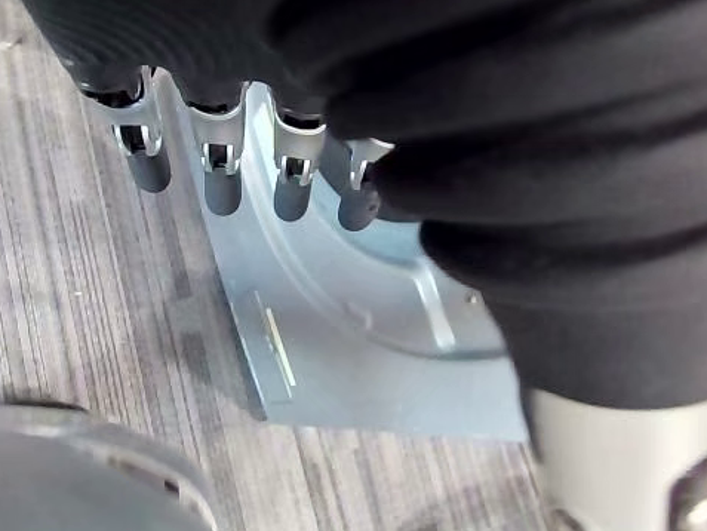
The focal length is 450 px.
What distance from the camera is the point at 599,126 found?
0.165 feet

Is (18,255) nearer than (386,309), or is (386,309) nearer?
(386,309)

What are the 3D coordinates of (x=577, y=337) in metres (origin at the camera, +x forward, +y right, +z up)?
(0.080, 0.038, -0.012)

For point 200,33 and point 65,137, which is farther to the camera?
point 65,137

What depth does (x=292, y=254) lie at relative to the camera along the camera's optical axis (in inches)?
17.10

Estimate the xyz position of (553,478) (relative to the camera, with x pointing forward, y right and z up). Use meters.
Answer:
(0.104, 0.044, -0.047)

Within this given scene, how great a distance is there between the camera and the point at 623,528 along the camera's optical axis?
10.1 cm

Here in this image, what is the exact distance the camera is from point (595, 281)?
5.9cm

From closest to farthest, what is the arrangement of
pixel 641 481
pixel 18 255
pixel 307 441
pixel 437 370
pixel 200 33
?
pixel 200 33 < pixel 641 481 < pixel 437 370 < pixel 18 255 < pixel 307 441

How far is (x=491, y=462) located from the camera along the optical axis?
79.9cm

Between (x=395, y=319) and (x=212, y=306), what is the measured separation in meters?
0.38

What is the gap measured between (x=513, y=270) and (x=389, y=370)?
12.29 inches

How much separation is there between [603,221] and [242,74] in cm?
6.2

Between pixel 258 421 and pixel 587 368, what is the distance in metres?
0.61

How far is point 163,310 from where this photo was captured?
0.61 meters

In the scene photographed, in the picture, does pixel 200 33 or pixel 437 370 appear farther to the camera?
pixel 437 370

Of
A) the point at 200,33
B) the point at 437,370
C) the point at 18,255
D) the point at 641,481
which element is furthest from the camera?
the point at 18,255

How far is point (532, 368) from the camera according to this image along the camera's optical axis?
0.301ft

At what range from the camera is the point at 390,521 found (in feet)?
2.24

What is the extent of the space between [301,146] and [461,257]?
0.278ft

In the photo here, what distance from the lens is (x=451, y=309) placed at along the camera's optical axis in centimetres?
30.1

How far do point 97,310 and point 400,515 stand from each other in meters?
0.54

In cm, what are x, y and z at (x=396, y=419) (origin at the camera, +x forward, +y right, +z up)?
(37.3, 3.5, -12.7)
